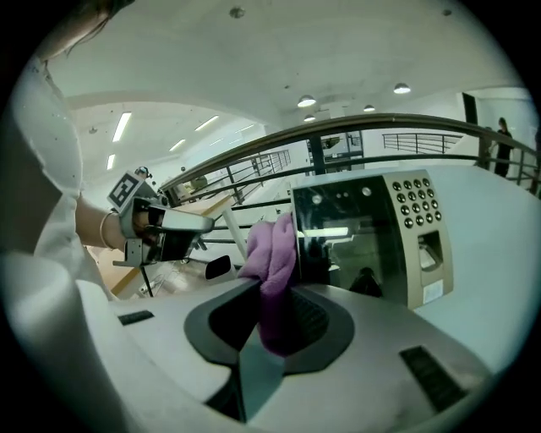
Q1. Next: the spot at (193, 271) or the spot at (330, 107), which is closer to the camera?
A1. spot at (193, 271)

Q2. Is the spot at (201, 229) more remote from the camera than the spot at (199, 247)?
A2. No

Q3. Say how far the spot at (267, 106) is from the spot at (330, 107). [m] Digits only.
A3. 3.08

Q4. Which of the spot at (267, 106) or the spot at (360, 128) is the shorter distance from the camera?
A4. spot at (360, 128)

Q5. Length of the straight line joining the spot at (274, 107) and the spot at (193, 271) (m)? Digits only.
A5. 5.62

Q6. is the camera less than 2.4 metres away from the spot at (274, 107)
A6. No

